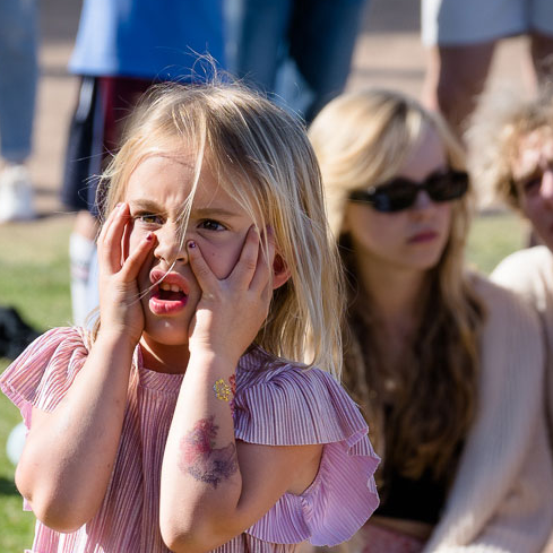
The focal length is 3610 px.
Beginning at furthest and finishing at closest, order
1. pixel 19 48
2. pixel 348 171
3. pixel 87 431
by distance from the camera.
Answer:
pixel 19 48, pixel 348 171, pixel 87 431

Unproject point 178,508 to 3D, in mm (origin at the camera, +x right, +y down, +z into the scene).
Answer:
(-105, 248, 3849)

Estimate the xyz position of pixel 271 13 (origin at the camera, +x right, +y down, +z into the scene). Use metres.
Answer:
(-0.01, -0.88, 12.02)

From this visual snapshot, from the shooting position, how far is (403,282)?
7465mm

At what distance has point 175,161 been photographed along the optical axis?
4.07 meters

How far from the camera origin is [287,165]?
4.20m

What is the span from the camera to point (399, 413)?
7.43 metres

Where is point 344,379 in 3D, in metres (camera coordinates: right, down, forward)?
(0.13, 0.20, 7.14)

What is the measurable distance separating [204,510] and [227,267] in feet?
1.05

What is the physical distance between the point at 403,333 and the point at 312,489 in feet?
10.8

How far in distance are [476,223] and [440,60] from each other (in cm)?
397

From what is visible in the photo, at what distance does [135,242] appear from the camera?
13.2ft

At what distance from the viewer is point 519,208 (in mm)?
7811

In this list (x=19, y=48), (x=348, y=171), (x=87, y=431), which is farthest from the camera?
(x=19, y=48)

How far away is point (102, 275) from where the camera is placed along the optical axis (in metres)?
4.03

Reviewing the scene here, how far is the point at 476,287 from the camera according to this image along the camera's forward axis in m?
7.63

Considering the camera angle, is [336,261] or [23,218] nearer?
[336,261]

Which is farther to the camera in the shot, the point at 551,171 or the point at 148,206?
the point at 551,171

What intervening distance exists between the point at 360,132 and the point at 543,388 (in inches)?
33.5

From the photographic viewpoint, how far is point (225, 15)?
12.1 metres

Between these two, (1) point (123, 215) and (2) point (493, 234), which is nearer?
(1) point (123, 215)

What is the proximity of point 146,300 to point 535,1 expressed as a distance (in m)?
7.94

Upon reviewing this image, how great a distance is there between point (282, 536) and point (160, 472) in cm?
16
